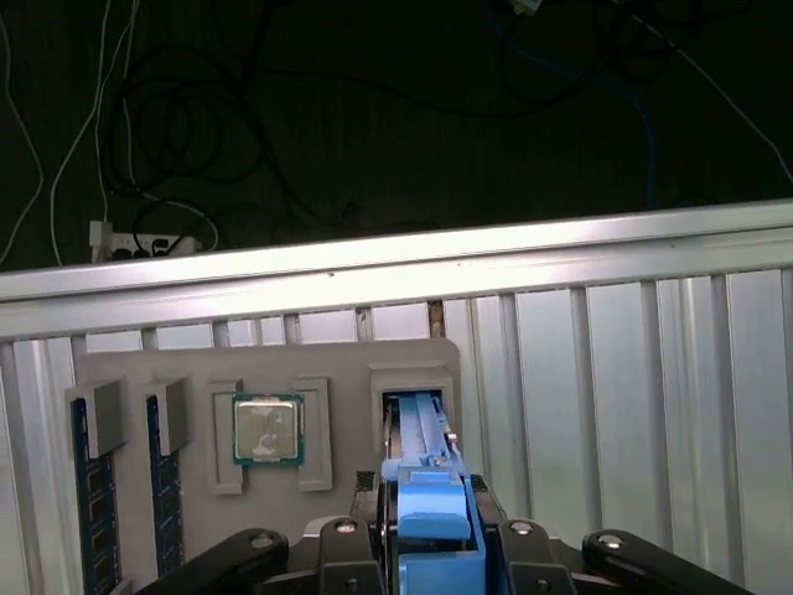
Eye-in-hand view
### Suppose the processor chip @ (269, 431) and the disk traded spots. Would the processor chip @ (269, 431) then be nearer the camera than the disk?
Yes

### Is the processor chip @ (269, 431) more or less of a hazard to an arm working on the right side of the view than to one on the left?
Less

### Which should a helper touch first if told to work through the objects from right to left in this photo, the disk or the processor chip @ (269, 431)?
The disk

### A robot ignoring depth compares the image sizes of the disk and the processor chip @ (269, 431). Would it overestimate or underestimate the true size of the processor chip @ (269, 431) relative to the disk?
Underestimate

